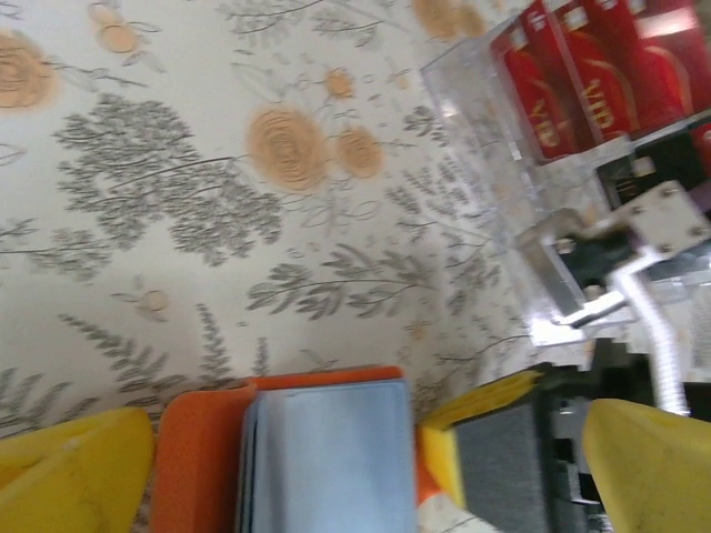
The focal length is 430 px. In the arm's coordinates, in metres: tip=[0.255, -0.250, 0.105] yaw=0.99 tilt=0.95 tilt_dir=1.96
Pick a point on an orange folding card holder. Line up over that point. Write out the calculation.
Orange folding card holder: at (193, 499)
Where the gripper would land: (235, 414)
Gap right in the picture: about -0.012 m
Gap up in the picture: about -0.025 m
Picture right, in the arm's axes = (cos(yaw), sin(yaw)) = (cos(0.99), sin(0.99)) = (0.549, 0.836)
Picture up, in the arm's axes = (-sin(yaw), cos(yaw)) = (-0.836, 0.549)
Move = gap right * picture right + gap up * picture up = -0.012 * (0.549, 0.836) + (-0.025) * (-0.836, 0.549) = (0.014, -0.024) m
Target = tip + move = (0.255, -0.250) + (0.014, -0.024) = (0.269, -0.274) m
Distance to move = sqrt(0.014^2 + (-0.024)^2) = 0.028 m
Already lined up (within 0.02 m)? 0.028 >= 0.02, so no
